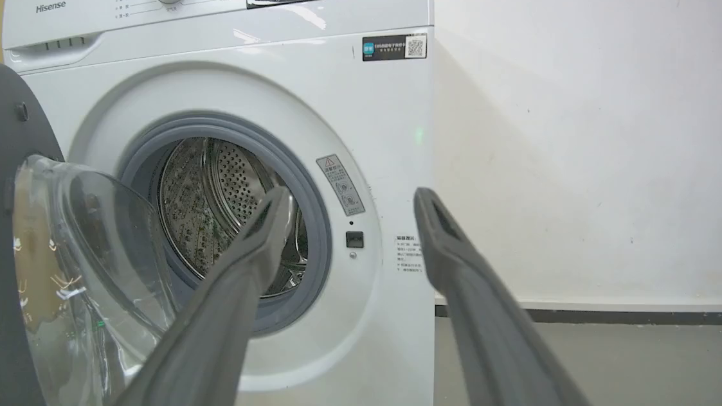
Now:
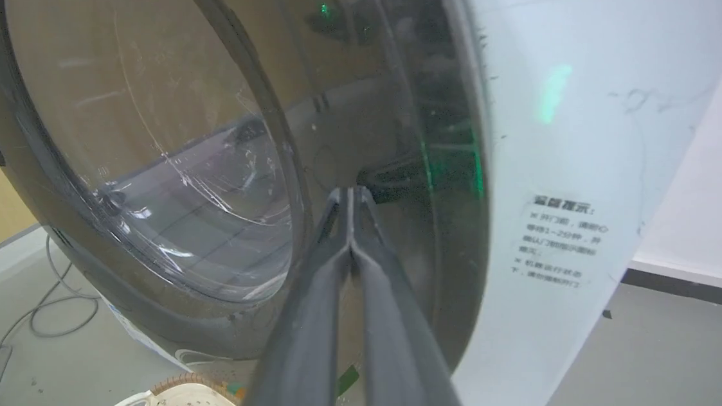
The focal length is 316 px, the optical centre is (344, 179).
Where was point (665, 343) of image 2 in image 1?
[575, 362]
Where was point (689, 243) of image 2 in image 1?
[571, 283]
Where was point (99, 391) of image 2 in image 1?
out of view
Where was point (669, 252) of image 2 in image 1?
[561, 292]
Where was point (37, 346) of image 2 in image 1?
out of view
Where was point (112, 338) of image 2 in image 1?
out of view
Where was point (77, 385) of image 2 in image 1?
out of view
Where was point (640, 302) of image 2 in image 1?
[553, 335]
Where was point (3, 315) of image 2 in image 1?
out of view
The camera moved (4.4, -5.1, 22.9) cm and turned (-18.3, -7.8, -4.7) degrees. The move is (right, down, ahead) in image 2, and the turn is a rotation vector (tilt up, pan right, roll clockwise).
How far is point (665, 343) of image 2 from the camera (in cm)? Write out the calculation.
In image 1: (575, 362)
Lens distortion: too large to triangulate
Depth by eye: about 55.1 cm
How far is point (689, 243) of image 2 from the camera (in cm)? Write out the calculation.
In image 1: (571, 283)
Lens distortion: too large to triangulate
Depth by eye: about 58.6 cm
